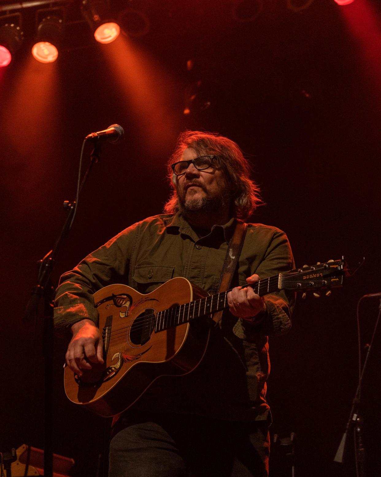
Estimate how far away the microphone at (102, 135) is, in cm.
257.2
